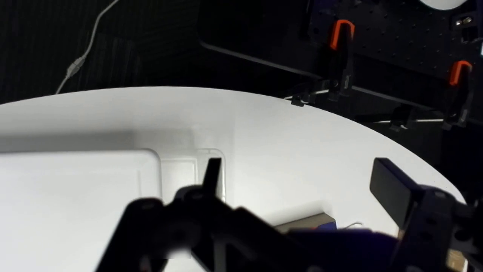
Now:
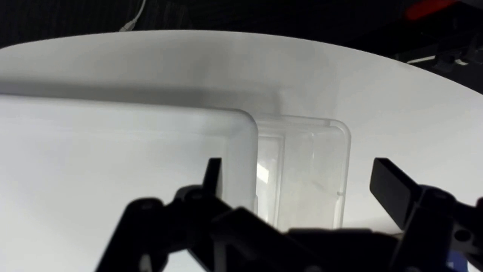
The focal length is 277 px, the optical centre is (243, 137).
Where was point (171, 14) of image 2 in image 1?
[119, 48]
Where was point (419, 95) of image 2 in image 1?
[296, 121]
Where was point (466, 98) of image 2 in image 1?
[329, 120]
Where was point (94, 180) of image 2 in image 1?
[49, 204]
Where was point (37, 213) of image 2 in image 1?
[10, 230]
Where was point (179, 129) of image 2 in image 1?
[106, 166]
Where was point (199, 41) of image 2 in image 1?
[127, 96]
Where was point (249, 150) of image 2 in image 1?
[153, 175]
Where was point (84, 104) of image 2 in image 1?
[40, 156]
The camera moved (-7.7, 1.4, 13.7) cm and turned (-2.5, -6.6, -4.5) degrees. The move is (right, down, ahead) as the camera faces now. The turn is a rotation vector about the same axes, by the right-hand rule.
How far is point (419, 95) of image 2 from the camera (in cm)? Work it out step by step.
In image 1: (296, 121)
Lens distortion: small
With the camera's turn undone = (296, 121) rotated by (2.5, 6.6, 4.5) degrees = (332, 114)
Shift in x = 332 - 419 = -87 px
Pixels from centre = 332 - 243 = 89 px
Depth = (focal length * move right - pixels from centre * move ahead) / shift = (277 * (-7.7) - 89 * 13.7) / (-87) = (-2132.9 - 1219.3) / (-87) = -3352.2 / (-87) = 38.5 cm
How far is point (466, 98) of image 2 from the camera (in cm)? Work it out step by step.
In image 1: (329, 120)
Lens distortion: small
With the camera's turn undone = (329, 120) rotated by (2.5, 6.6, 4.5) degrees = (367, 115)
Shift in x = 367 - 466 = -99 px
Pixels from centre = 367 - 243 = 124 px
Depth = (focal length * move right - pixels from centre * move ahead) / shift = (277 * (-7.7) - 124 * 13.7) / (-99) = (-2132.9 - 1698.8) / (-99) = -3831.7 / (-99) = 38.7 cm
